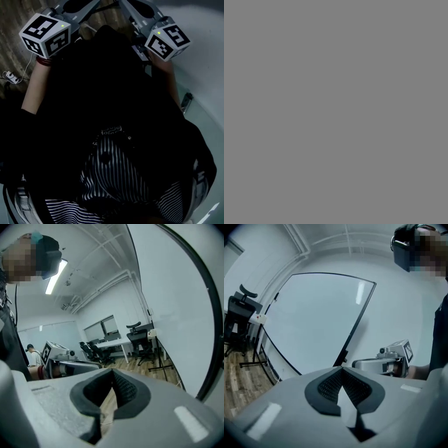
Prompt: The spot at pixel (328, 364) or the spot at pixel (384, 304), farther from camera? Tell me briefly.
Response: The spot at pixel (384, 304), I'd say.

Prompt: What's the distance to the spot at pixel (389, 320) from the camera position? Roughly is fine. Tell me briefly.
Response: That's 61cm.

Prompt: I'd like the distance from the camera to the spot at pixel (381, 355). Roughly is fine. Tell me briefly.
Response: 19cm from the camera.

